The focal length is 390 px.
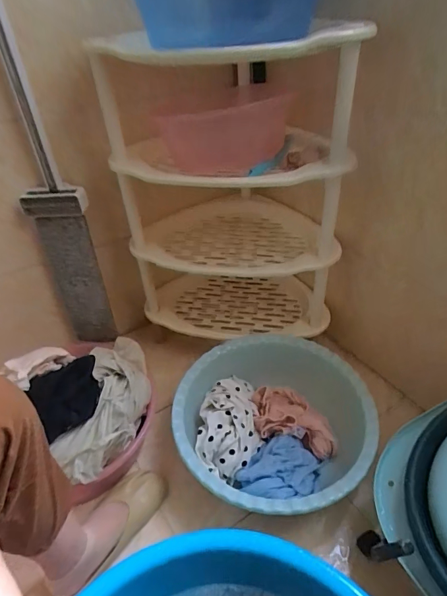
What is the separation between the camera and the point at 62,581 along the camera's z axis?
1.949 feet

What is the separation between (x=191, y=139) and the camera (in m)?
0.77

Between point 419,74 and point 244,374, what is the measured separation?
66.9 cm

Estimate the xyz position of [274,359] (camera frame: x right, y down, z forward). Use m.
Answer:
(0.116, 0.140, 0.885)

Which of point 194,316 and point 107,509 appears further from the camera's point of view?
point 194,316

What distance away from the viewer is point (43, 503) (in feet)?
1.54

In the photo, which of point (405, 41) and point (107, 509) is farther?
point (107, 509)

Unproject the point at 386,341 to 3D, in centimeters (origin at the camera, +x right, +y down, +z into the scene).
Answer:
(38.3, 10.2, 91.8)

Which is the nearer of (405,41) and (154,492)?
(405,41)

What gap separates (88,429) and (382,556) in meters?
0.48

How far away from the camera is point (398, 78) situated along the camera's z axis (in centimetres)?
67.2

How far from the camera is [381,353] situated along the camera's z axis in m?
0.93

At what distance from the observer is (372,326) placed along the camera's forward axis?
94.3cm

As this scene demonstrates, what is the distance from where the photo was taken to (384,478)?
614mm

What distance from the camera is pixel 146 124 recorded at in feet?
2.62

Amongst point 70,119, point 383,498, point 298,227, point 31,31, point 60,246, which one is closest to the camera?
point 383,498

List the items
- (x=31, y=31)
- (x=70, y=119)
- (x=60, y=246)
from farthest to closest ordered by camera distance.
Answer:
1. (x=60, y=246)
2. (x=70, y=119)
3. (x=31, y=31)

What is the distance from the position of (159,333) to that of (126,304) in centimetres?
12.3

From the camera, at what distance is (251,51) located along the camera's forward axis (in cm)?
58.5

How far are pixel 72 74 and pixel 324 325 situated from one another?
0.74 metres

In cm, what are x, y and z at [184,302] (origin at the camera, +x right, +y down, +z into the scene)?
(-10.8, 1.4, 109.0)

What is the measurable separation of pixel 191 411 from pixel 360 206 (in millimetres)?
555

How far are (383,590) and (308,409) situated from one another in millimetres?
317
